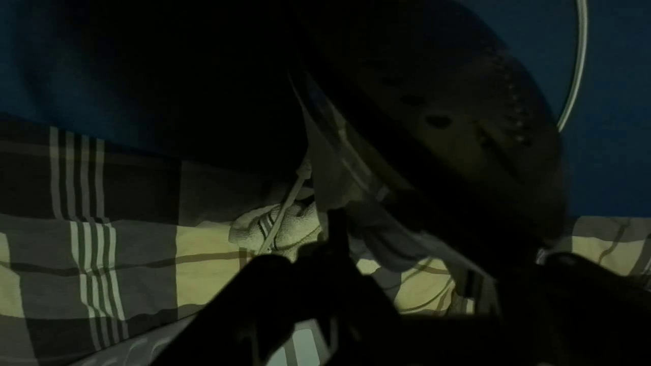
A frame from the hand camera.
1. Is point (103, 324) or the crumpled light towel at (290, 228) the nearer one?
Pretty sure it's the crumpled light towel at (290, 228).
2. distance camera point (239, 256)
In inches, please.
I'd say 17.5 in.
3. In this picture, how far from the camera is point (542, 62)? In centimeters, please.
Approximately 34.4 cm.
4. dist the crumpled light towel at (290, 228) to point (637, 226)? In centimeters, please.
Best guess: 56.3 cm.
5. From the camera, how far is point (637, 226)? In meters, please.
I'd say 0.582 m.
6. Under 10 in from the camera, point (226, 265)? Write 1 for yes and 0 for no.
0
